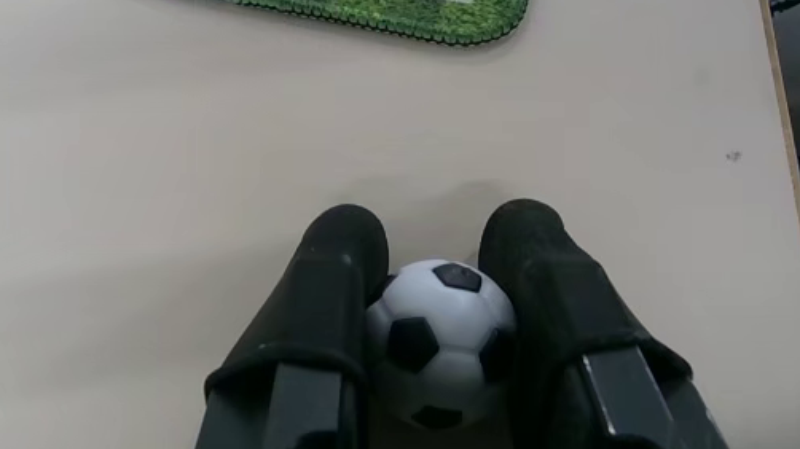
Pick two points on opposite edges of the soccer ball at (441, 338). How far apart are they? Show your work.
Real size ≈ 2.2 cm
Edges: (441, 260), (441, 429)
Size in pixels = 429 - 260 = 169 px
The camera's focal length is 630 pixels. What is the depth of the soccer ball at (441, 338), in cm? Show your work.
Depth = focal length × real size / size in pixels = 630 × 2.2 / 169 = 8.2 cm
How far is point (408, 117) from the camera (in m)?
0.128
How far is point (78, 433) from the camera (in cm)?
9.2
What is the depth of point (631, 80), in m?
0.132
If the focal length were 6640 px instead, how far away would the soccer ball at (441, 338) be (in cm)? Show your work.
Depth = focal length × real size / size in pixels = 6640 × 2.2 / 169 = 86.4 cm
